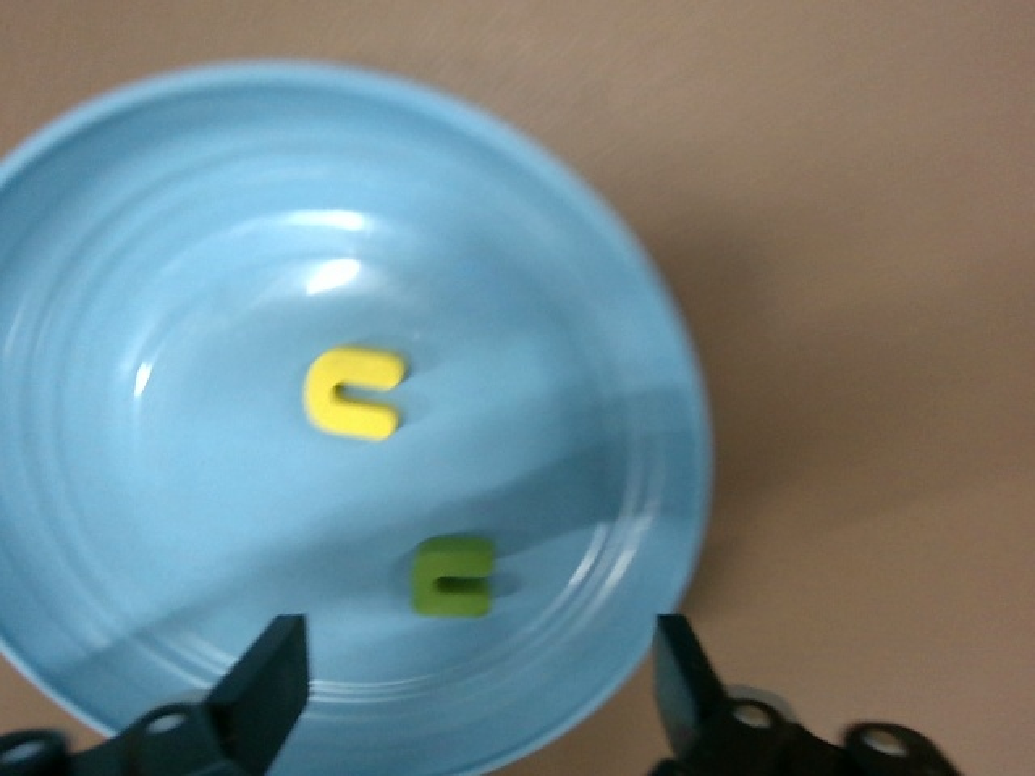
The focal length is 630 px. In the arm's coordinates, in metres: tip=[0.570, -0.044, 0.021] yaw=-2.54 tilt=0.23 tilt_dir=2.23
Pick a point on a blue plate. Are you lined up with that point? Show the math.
Blue plate: pixel (220, 225)
Going straight down, the gripper lands at: (485, 593)
Offset right in the image: about -0.062 m
Offset up in the image: about 0.103 m
Image right, in the arm's axes = (cos(yaw), sin(yaw)) = (cos(-2.54), sin(-2.54)) = (-0.824, -0.566)
Image up, in the arm's axes = (-sin(yaw), cos(yaw)) = (0.566, -0.824)
Move = offset right * image right + offset up * image up = -0.062 * (-0.824, -0.566) + 0.103 * (0.566, -0.824) = (0.109, -0.050) m
Target = tip + move = (0.570, -0.044) + (0.109, -0.050) = (0.679, -0.094) m
Length of the move = sqrt(0.109^2 + (-0.050)^2) = 0.120 m
Lined up (within 0.02 m)? 0.120 >= 0.02, so no
